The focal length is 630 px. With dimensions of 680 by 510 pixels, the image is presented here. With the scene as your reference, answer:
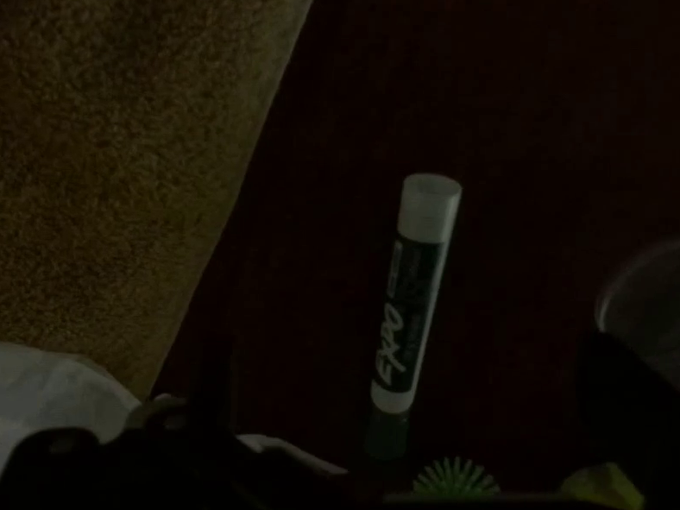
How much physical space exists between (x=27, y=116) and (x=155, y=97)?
1.46 inches

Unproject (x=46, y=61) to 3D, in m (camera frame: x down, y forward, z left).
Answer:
(-0.052, 0.166, 0.079)

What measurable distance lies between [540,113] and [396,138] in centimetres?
4.6

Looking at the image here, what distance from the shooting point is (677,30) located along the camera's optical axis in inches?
7.84

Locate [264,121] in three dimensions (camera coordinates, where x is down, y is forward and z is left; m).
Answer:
(-0.041, 0.194, 0.023)

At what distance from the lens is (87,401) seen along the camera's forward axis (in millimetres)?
214

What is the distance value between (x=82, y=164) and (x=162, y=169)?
0.024 meters

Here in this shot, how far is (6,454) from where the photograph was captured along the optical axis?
0.656 feet

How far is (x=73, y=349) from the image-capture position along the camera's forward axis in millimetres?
214

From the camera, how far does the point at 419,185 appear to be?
204mm

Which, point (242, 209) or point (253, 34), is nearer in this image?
point (253, 34)

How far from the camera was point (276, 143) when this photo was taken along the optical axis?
0.650 feet

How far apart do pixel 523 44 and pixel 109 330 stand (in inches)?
6.36

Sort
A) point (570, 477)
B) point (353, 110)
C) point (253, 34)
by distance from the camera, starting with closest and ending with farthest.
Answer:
1. point (253, 34)
2. point (353, 110)
3. point (570, 477)

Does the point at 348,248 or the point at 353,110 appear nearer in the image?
the point at 353,110

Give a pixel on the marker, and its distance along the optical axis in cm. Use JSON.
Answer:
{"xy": [415, 310], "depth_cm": 21.7}

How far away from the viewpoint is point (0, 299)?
0.660 ft

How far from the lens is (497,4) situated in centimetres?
18.7
